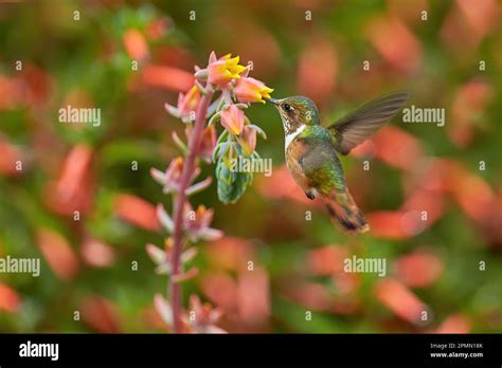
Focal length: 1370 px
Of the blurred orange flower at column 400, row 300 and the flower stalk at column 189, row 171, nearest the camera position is the flower stalk.
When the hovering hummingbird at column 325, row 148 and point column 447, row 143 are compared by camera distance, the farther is point column 447, row 143.
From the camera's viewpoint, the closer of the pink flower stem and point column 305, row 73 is the pink flower stem.
